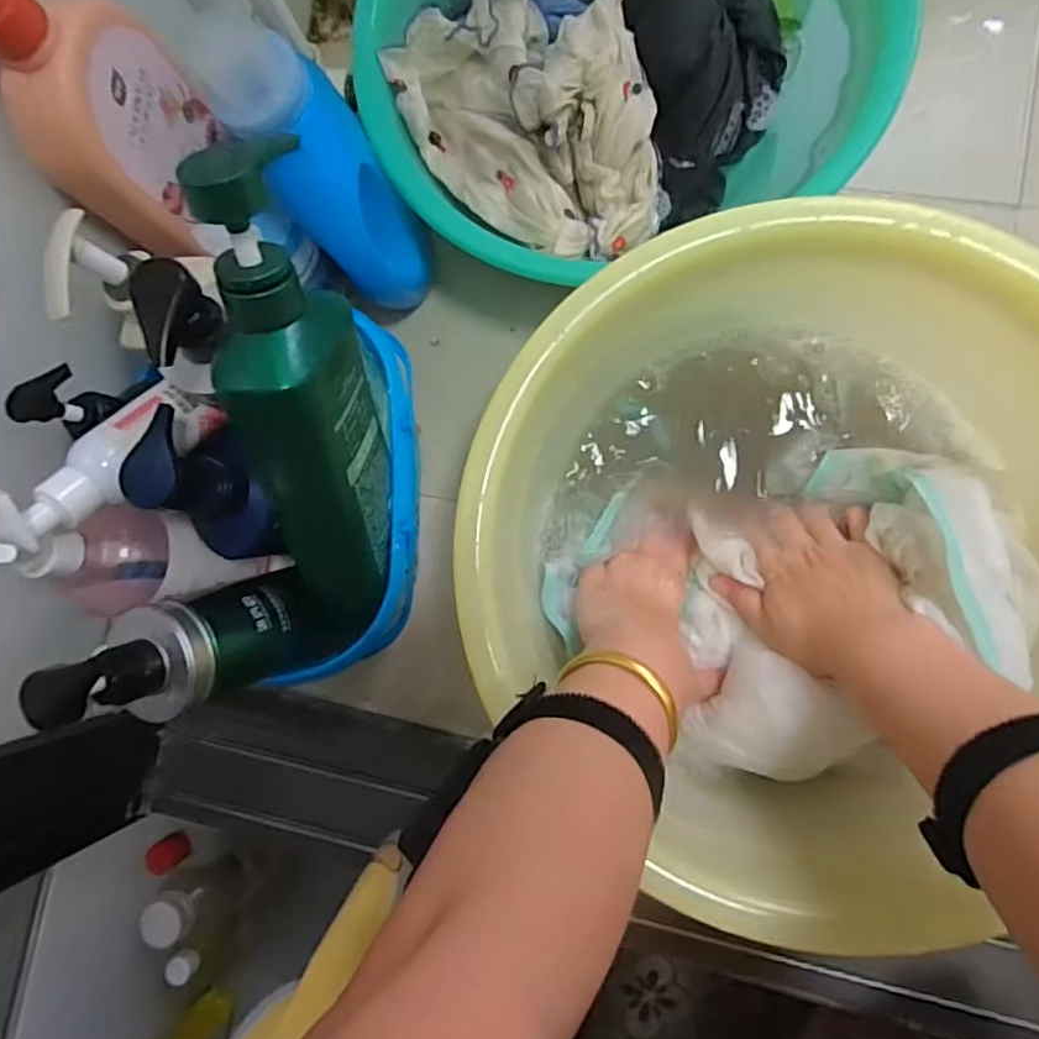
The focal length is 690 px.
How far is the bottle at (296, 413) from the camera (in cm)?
36.2
